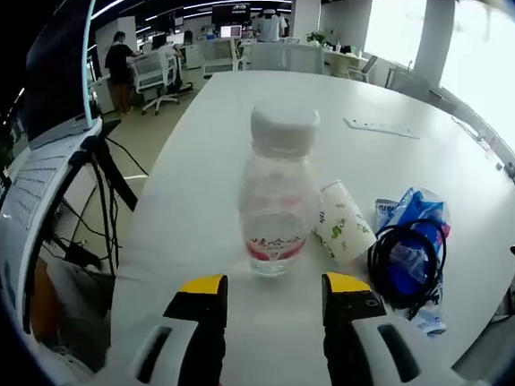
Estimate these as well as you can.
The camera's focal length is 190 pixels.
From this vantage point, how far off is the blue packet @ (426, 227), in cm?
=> About 21.4cm.
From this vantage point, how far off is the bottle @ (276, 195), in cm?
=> About 9.9cm.
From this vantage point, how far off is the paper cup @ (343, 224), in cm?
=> About 18.1cm.
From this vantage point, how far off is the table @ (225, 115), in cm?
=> About 44.4cm.
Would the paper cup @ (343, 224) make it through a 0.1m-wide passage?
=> Yes.
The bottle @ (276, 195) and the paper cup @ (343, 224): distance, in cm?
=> About 11.1cm.
